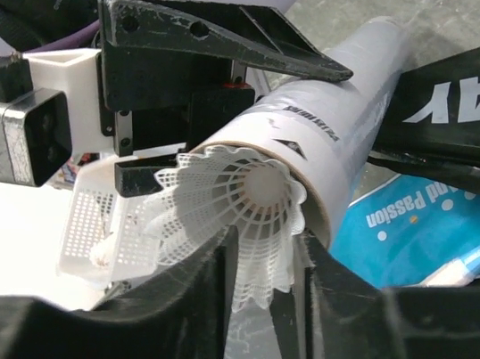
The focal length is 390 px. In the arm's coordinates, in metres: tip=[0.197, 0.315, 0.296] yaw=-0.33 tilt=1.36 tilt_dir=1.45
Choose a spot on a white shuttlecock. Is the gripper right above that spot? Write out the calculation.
White shuttlecock: pixel (231, 187)
Going straight down, the gripper lands at: (284, 239)
Offset right in the image ~ -0.014 m
Offset up in the image ~ 0.022 m
Image right, in the arm's axes = (cos(yaw), sin(yaw)) = (cos(-0.33), sin(-0.33)) = (0.946, -0.324)
Image up, in the arm's axes = (-sin(yaw), cos(yaw)) = (0.324, 0.946)
Move = offset right * image right + offset up * image up = -0.014 * (0.946, -0.324) + 0.022 * (0.324, 0.946) = (-0.006, 0.025) m
Target = tip + move = (0.197, 0.315) + (-0.006, 0.025) = (0.191, 0.340) m
Length of the move = sqrt((-0.006)**2 + 0.025**2) = 0.026 m
Lined up (within 0.02 m)? 0.026 >= 0.02, so no
